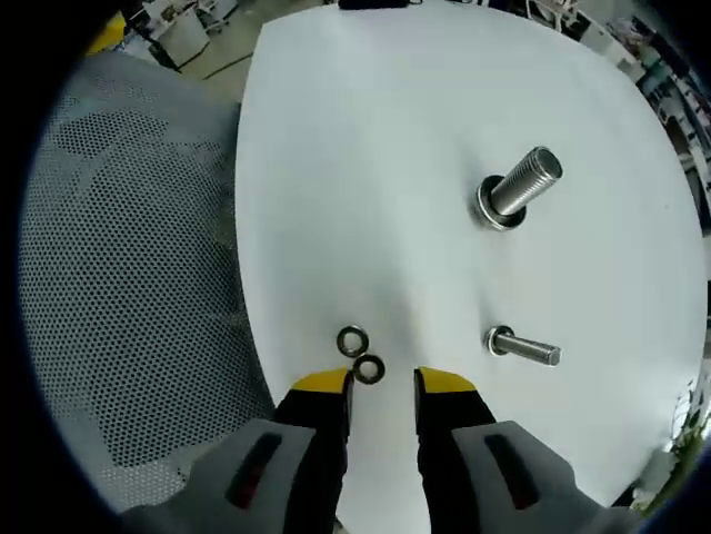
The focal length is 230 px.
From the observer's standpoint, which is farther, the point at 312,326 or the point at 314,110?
the point at 314,110

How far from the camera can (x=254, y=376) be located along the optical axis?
0.482 ft

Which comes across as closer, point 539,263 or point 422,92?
point 539,263

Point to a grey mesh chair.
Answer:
[122, 256]

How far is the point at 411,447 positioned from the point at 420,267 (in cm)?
12.8

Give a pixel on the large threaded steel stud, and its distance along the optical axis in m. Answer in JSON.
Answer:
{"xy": [518, 187], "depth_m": 0.100}

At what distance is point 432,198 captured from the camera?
0.150 meters

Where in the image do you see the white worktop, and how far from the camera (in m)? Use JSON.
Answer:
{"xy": [367, 167], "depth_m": 0.154}

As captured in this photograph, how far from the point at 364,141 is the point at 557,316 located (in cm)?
19.8

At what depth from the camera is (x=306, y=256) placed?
0.484 feet

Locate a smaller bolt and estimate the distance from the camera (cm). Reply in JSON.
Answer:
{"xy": [522, 347], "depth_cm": 9.8}

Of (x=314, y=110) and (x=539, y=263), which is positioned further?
(x=314, y=110)

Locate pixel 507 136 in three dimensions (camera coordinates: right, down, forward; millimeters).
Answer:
(118, -113, 156)

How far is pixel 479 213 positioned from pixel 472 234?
16 millimetres

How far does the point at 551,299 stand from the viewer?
138 millimetres

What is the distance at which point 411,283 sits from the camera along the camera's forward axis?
0.470 feet

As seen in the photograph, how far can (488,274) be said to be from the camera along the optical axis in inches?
5.61

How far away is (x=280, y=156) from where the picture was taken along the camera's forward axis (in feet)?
0.522

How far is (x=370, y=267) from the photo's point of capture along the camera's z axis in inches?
5.72

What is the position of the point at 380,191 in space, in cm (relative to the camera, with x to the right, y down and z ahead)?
(0.6, -5.0, 15.2)

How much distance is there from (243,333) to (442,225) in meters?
0.159
